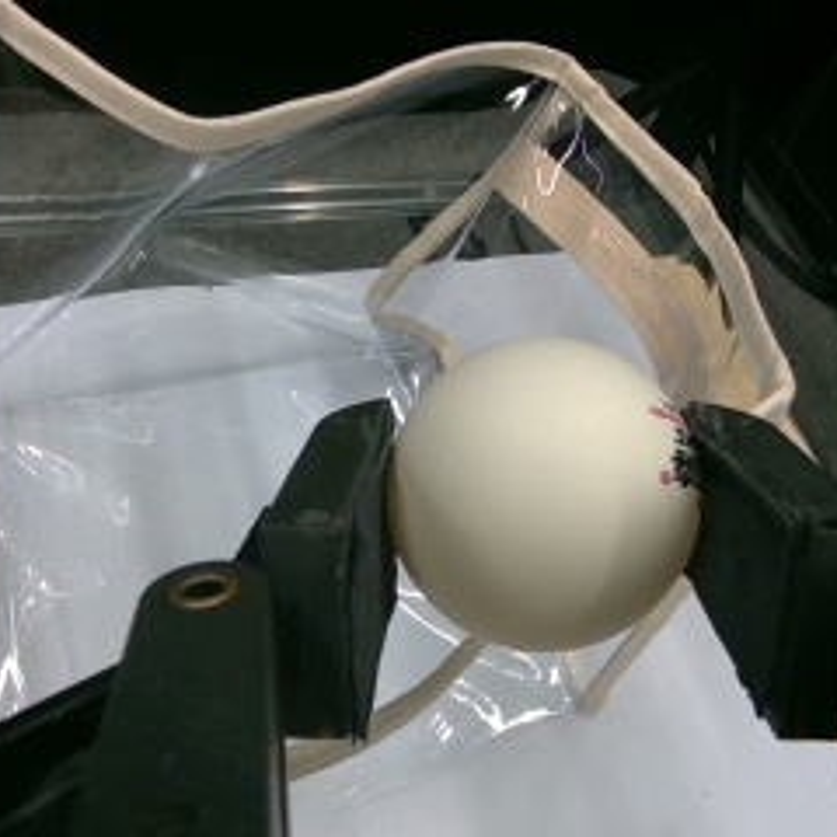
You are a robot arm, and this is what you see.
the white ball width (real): 3.5 centimeters
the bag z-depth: 38.3 centimeters
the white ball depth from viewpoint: 8.5 centimeters
